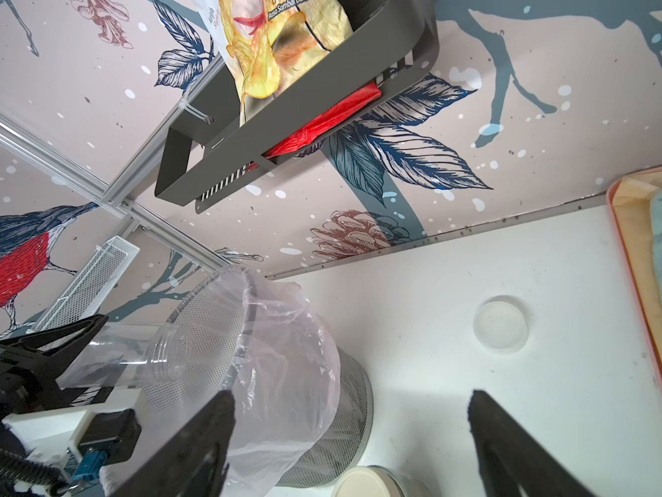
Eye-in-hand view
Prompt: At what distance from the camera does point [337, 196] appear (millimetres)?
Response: 569 millimetres or so.

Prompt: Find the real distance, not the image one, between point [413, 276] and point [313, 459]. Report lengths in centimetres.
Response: Looks like 31.2 centimetres.

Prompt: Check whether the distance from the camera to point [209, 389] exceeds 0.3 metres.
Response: yes

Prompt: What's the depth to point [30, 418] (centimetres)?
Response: Around 24.1 centimetres.

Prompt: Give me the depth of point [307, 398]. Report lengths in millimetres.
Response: Looks like 296 millimetres.

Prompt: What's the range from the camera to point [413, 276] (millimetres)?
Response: Approximately 518 millimetres.

